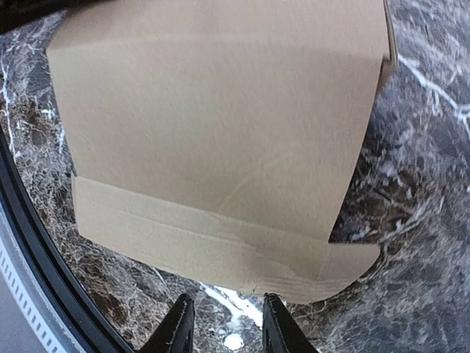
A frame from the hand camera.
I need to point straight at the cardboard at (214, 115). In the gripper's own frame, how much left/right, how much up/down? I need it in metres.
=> left: 0.006, up: 0.065
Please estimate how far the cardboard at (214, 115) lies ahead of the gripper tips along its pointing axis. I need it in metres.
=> 0.046
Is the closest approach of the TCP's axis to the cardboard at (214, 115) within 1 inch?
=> No
